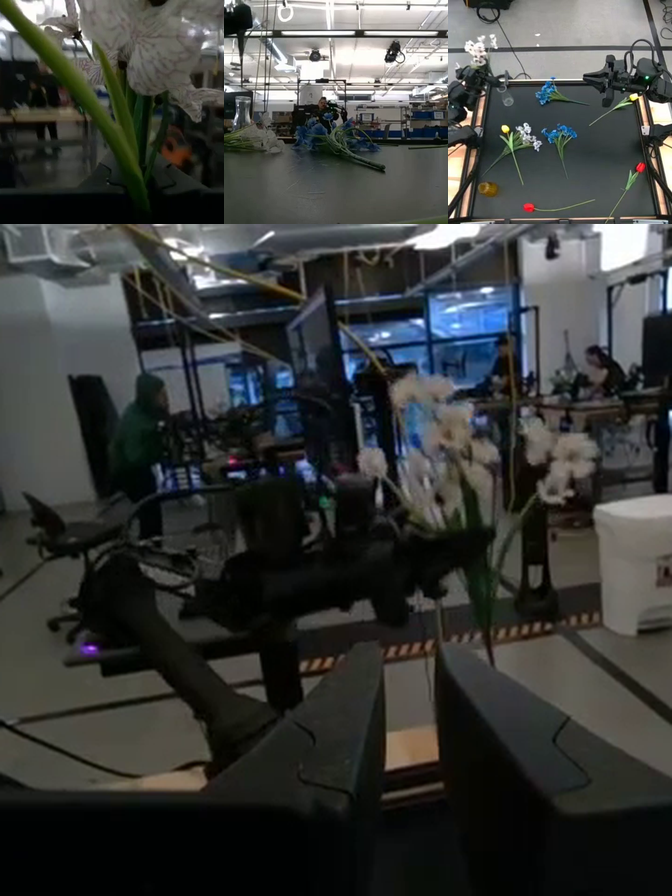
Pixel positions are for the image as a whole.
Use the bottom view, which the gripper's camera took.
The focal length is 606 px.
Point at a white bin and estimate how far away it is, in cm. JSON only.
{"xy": [652, 564], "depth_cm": 276.8}
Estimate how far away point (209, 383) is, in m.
5.532
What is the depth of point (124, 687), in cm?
299.5
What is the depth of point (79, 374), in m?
5.809
